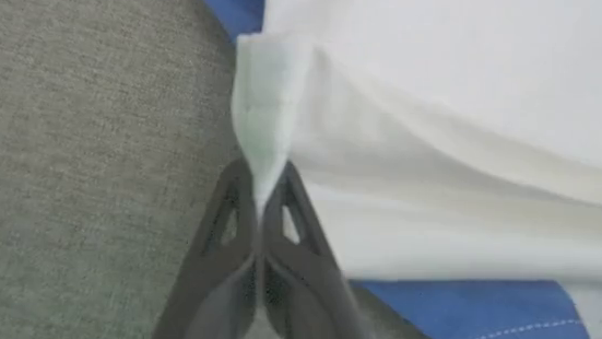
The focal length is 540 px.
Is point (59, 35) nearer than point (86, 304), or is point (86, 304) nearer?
point (86, 304)

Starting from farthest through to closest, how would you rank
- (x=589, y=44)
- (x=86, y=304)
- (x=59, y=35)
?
(x=589, y=44)
(x=59, y=35)
(x=86, y=304)

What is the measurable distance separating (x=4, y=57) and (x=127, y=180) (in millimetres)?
52

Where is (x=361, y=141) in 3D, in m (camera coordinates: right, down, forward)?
(0.015, -0.008, 0.142)

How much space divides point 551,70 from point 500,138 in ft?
0.138

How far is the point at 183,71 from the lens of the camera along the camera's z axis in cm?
16.9

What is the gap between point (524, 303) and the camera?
0.171 meters

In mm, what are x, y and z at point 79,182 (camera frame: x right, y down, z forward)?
(-61, 3, 143)

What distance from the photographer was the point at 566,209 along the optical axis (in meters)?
0.169

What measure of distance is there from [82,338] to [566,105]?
161 millimetres

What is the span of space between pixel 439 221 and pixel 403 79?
41 millimetres

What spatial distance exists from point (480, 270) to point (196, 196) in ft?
0.273

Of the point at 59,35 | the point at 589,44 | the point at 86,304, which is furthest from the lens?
the point at 589,44

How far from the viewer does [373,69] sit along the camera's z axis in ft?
0.497

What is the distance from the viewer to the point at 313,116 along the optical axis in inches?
5.42

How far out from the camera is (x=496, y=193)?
0.529ft

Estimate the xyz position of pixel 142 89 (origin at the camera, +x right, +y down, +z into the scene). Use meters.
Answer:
(-0.049, -0.025, 0.161)

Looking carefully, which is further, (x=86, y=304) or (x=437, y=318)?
(x=437, y=318)

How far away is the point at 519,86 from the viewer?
17.6cm

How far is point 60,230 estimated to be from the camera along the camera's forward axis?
0.137 meters

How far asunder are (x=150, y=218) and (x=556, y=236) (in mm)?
118

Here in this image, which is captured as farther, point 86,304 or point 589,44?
point 589,44

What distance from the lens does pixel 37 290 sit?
13.0 centimetres
